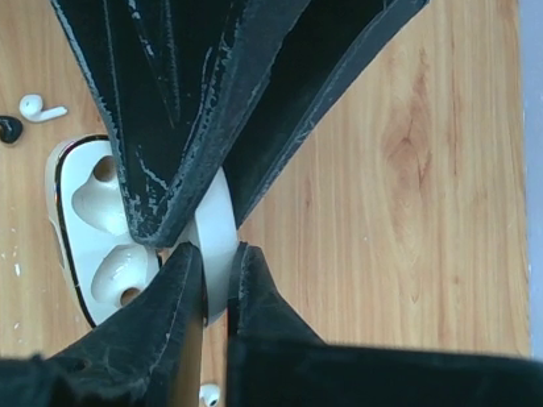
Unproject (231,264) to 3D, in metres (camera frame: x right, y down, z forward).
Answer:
(-0.010, 0.014, 0.133)

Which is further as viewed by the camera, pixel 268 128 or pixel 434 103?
pixel 434 103

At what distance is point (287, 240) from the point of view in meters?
0.474

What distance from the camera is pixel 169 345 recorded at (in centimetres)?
8.2

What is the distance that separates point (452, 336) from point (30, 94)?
16.99 inches

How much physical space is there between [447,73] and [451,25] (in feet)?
0.157

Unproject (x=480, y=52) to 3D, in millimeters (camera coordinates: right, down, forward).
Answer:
(208, -152, 578)

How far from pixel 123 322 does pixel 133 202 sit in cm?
4.3

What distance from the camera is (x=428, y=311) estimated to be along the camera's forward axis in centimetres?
54.1

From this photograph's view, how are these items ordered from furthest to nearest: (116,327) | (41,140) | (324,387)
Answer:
(41,140), (116,327), (324,387)

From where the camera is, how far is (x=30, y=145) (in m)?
0.381

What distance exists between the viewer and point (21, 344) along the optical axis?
0.377 meters

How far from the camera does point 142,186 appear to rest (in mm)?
125

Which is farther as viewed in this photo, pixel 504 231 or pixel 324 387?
pixel 504 231

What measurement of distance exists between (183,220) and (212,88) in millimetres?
40

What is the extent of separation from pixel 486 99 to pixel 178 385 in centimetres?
59.6

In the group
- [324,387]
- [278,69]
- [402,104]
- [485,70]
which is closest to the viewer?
[324,387]

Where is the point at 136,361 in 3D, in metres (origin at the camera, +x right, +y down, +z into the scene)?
(-0.018, 0.021, 0.075)

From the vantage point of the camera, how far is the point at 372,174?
0.515m

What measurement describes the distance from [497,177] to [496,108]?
0.070 meters

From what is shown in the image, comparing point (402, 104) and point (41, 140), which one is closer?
point (41, 140)

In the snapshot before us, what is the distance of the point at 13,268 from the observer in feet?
1.232

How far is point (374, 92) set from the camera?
20.36 inches
